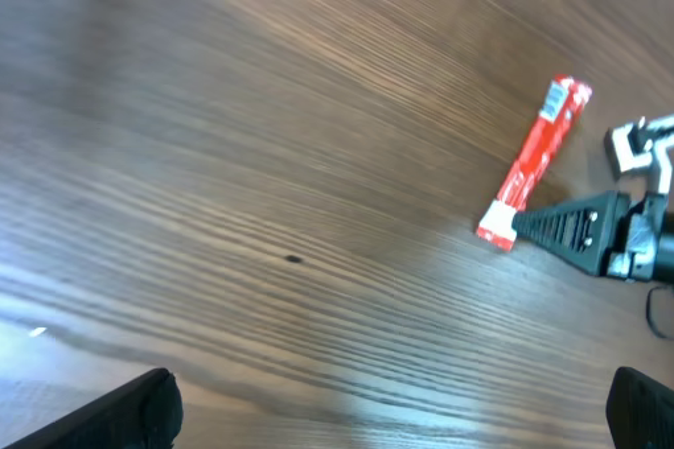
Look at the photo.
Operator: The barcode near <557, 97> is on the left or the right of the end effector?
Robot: right
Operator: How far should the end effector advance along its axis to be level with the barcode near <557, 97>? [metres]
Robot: 0.315 m
